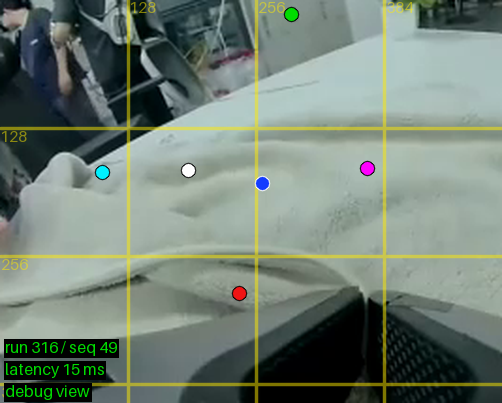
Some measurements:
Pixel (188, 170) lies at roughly 24.2 centimetres from the camera.
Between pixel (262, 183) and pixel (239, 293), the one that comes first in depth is pixel (239, 293).
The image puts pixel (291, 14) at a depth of 222.8 centimetres.
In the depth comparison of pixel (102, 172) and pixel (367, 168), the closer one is pixel (367, 168).
